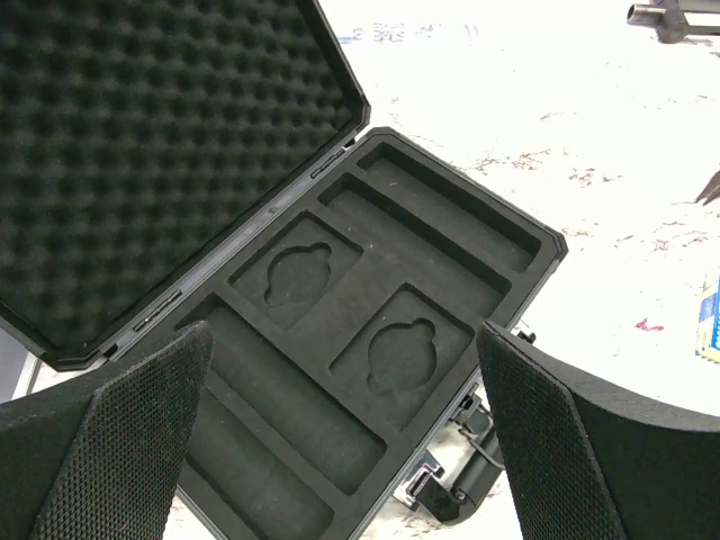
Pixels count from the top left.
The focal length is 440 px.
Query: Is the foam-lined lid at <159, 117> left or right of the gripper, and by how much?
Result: Left 14.5cm
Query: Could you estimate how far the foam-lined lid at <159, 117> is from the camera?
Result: 32.4cm
